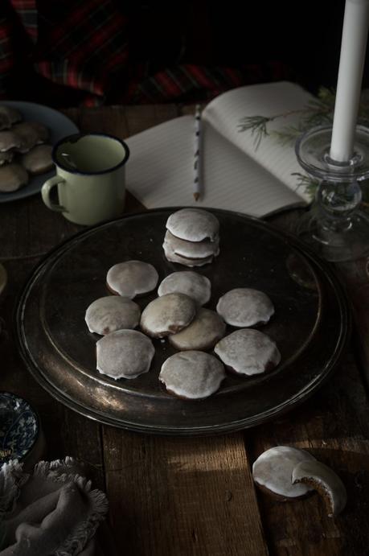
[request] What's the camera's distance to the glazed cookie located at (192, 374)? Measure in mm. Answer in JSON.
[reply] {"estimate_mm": 1088}
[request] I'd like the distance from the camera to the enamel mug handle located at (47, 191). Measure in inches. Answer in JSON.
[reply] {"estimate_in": 51.5}
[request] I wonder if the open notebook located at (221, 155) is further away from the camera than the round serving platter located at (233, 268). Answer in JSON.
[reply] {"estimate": true}
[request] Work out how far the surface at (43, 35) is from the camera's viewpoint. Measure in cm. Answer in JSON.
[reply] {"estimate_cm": 168.9}
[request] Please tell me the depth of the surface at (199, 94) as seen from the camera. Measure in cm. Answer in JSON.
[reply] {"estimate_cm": 176.3}
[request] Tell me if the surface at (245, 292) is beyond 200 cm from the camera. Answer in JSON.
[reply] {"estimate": false}
